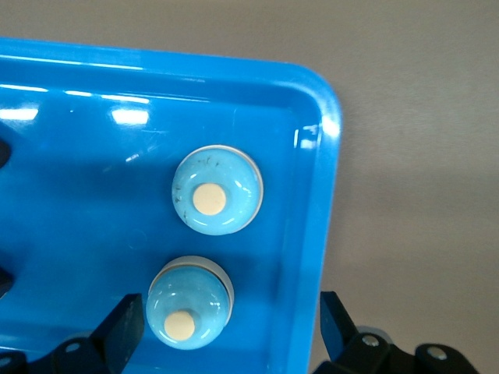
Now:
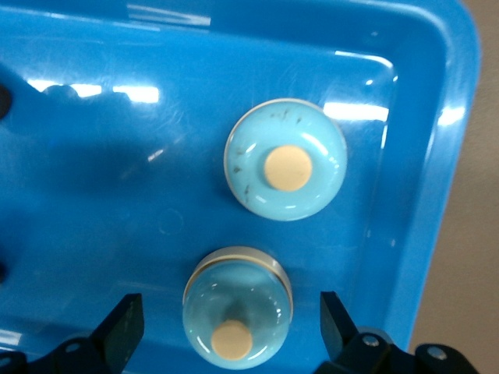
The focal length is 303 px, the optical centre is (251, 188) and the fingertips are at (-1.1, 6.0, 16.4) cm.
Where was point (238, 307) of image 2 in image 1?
[184, 300]
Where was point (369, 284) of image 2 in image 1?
[286, 277]
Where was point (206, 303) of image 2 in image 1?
[162, 299]
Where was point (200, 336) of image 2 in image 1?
[157, 324]
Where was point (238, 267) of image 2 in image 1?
[186, 271]
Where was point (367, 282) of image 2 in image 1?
[285, 276]
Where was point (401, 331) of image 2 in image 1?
[306, 312]
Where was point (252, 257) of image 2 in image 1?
[197, 263]
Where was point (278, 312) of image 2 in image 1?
[216, 303]
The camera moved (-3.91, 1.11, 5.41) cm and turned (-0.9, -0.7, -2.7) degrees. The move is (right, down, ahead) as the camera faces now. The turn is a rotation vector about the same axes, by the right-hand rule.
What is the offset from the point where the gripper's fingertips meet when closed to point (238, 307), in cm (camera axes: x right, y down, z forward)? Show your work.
In image 1: (184, 300)
Lens distortion: small
With the camera's turn undone = (184, 300) rotated by (0.9, 0.7, 2.7) degrees = (183, 291)
Parallax in x = 183 - 238 = -55 px
Pixels from centre = 183 - 251 = -68 px
Depth = (focal length × move right - pixels from centre × move ahead) / parallax = (303 × (-3.91) - (-68) × 5.41) / (-55) = (-1184.73 - (-367.88)) / (-55) = -816.85 / (-55) = 14.9 cm
Right of the camera = (x - centre x) × depth / focal length = (238 - 251) × 14.9 / 303 = -0.6 cm
Down from the camera = (y - centre y) × depth / focal length = (307 - 188) × 14.9 / 303 = 5.9 cm
From the fingertips = (right, down, depth) - fingertips = (-0.6, 5.9, 14.9) - (-1.1, 6.0, 16.4) = (0.5, -0.1, -1.5) cm
If I closed now, would that point be between the fingertips? yes
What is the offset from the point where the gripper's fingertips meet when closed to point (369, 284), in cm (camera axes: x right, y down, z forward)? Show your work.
In image 1: (286, 277)
Lens distortion: small
With the camera's turn undone = (286, 277) rotated by (0.9, 0.7, 2.7) degrees = (285, 274)
Parallax in x = 285 - 369 = -84 px
Pixels from centre = 285 - 251 = 34 px
Depth = (focal length × move right - pixels from centre × move ahead) / parallax = (303 × (-3.91) - 34 × 5.41) / (-84) = (-1184.73 - 183.94) / (-84) = -1368.67 / (-84) = 16.3 cm
Right of the camera = (x - centre x) × depth / focal length = (369 - 251) × 16.3 / 303 = 6.3 cm
Down from the camera = (y - centre y) × depth / focal length = (284 - 188) × 16.3 / 303 = 5.2 cm
From the fingertips = (right, down, depth) - fingertips = (6.3, 5.2, 16.3) - (-1.1, 6.0, 16.4) = (7.4, -0.8, -0.1) cm
If I closed now, would that point be between the fingertips? no
